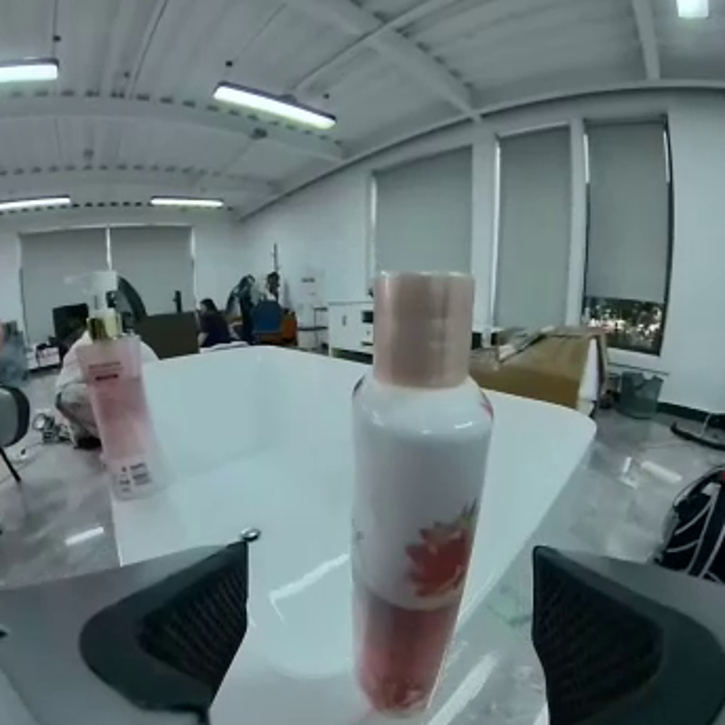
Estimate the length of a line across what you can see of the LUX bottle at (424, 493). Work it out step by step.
Actual span ≈ 4.0 cm
Endpoints: (353, 493), (481, 493)
Span in pixels = 481 - 353 = 128 px
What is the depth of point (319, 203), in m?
4.459
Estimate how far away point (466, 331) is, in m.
0.091
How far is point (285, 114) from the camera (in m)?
2.341
